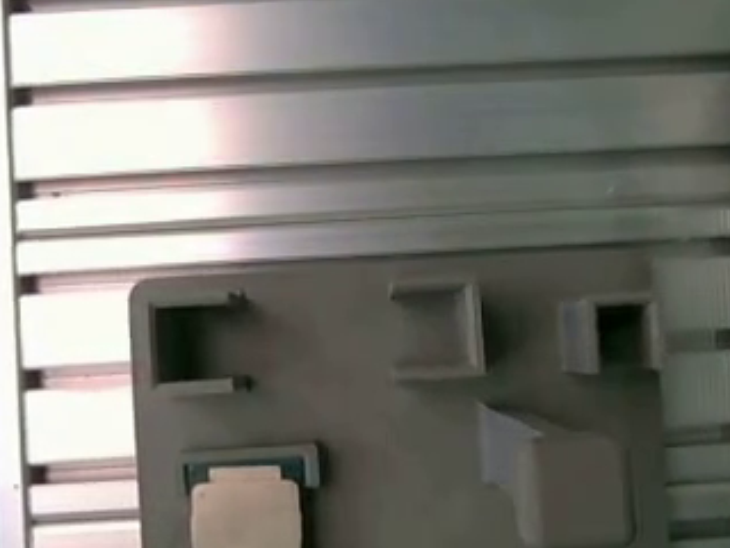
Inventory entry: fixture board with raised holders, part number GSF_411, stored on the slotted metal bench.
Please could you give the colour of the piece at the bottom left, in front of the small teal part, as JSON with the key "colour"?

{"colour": "beige"}

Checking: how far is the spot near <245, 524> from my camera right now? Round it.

35 centimetres

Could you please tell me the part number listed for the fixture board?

The part number listed for the fixture board is GSF_411.

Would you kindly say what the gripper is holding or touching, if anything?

No gripper can be seen in the photo, so nothing is seen being held or touched by one.

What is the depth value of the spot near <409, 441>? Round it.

37 centimetres

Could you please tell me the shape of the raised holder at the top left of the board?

It is shaped like a squared-off letter C, open on its right side.

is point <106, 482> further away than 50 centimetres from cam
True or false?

false

